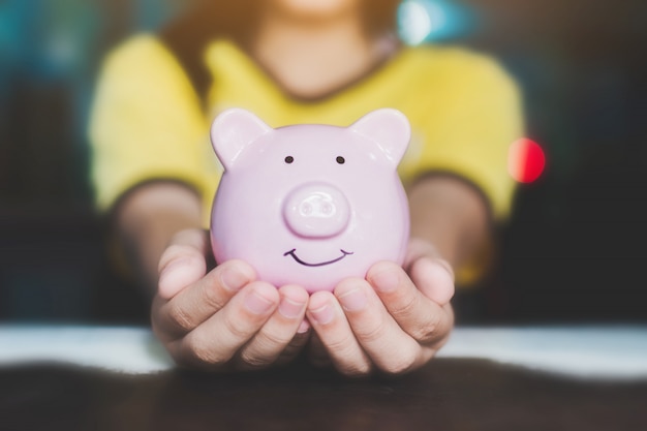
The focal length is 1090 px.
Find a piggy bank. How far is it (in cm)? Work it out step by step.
Location: (310, 197)
Edges: (215, 199), (405, 195)
Span in the image = sqrt((405 - 215)**2 + (199 - 195)**2) = 190 px
Real span ~ 10.6 cm
Distance = focal length * real span / span in the image = 1090 * 10.6 / 190 = 60.8 cm
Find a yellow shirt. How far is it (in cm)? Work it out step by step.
Location: (406, 84)
Edges: (93, 115), (521, 115)
Span in the image = 521 - 93 = 428 px
Real span ~ 39.0 cm
Distance = focal length * real span / span in the image = 1090 * 39.0 / 428 = 99.3 cm
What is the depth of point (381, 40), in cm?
105.3
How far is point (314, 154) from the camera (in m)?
0.60
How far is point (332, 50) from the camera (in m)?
1.04
